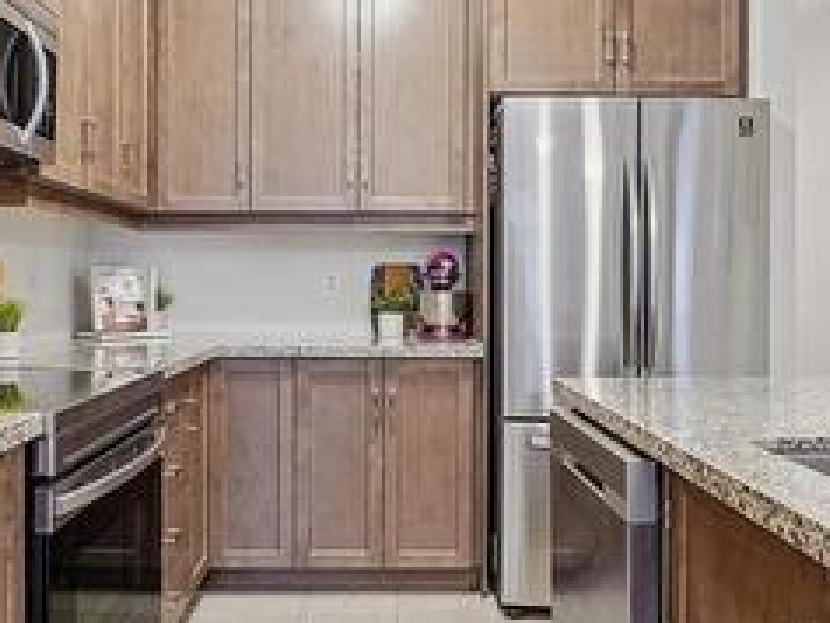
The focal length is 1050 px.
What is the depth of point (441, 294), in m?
4.016
